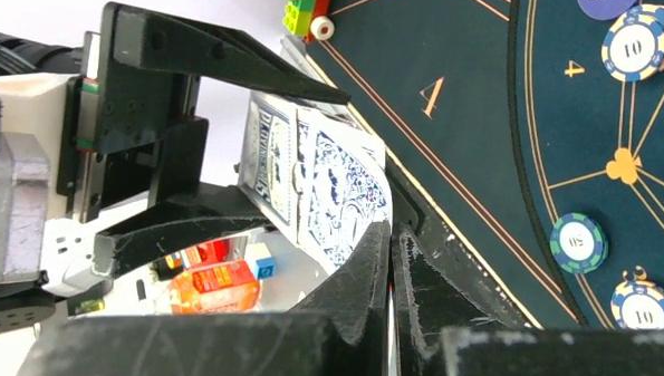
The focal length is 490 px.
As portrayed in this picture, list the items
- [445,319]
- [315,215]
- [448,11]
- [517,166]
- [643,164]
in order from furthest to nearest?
[448,11] > [517,166] > [643,164] > [315,215] > [445,319]

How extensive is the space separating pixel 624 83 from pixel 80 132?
11.97 inches

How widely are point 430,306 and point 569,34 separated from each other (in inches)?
12.14

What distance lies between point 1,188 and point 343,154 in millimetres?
105

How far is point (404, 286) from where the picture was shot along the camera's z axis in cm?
9.3

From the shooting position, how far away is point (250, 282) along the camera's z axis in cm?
91.8

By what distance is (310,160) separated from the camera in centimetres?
20.4

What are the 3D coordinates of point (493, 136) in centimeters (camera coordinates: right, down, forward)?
(13.8, -4.4, 39.9)

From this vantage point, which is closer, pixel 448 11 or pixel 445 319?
pixel 445 319

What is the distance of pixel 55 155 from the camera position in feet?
0.672

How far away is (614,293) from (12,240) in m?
0.335

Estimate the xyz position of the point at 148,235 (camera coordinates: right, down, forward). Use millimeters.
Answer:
(-82, 22, 233)

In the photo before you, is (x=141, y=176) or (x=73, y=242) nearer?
(x=141, y=176)

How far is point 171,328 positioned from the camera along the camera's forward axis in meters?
0.036

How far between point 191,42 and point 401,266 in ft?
0.503

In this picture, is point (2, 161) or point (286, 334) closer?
point (286, 334)

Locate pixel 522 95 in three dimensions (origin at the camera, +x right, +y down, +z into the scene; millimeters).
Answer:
(150, -73, 363)

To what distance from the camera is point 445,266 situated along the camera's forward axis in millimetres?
478

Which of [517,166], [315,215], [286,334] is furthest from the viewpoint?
[517,166]

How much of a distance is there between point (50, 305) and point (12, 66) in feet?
0.997

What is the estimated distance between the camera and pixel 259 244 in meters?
0.917

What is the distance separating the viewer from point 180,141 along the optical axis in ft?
0.821

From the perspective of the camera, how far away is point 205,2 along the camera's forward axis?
2.134 feet
